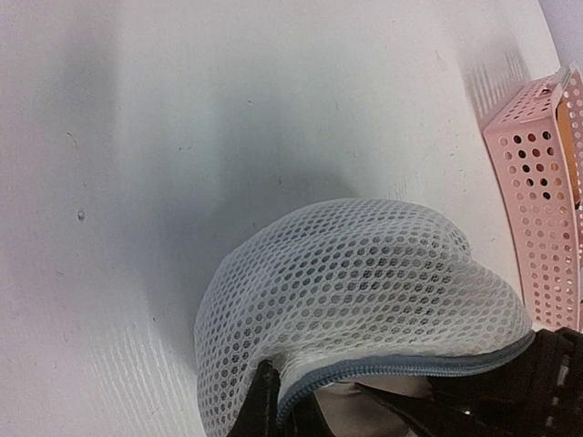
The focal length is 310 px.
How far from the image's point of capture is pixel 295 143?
0.585 ft

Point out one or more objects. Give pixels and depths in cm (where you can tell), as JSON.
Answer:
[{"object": "pink wall", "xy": [537, 191], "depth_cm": 22.5}, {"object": "mesh dome", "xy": [364, 274]}]

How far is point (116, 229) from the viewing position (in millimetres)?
141

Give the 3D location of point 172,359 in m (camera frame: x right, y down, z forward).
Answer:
(-0.061, 0.080, 0.151)

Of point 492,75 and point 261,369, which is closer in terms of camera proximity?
point 261,369

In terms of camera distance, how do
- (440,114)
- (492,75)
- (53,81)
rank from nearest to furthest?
(53,81) < (440,114) < (492,75)

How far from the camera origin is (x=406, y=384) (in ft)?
0.448

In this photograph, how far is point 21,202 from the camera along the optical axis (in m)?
0.120

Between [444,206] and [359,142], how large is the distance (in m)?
0.097

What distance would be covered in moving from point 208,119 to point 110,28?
3.23 inches

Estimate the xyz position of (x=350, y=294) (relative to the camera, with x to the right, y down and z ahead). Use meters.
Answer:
(0.020, 0.024, 0.090)

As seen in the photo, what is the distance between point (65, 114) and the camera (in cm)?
12.9

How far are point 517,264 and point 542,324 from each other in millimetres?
99

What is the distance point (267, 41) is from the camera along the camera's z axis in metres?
0.171

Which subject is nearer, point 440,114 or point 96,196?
point 96,196

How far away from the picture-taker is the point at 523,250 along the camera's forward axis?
0.893ft

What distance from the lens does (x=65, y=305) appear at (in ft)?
0.424

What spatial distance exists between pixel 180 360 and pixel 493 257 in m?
0.293
